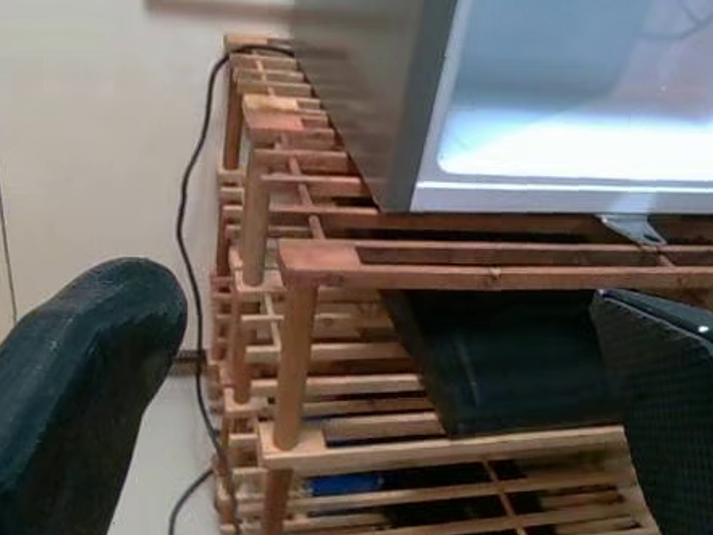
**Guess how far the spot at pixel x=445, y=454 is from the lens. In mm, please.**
546

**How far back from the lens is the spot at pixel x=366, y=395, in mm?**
604

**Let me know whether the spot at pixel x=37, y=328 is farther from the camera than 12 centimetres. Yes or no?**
no

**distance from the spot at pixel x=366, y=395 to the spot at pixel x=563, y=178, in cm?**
25.8

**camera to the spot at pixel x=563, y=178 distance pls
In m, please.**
0.494

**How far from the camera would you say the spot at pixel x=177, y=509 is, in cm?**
94.2

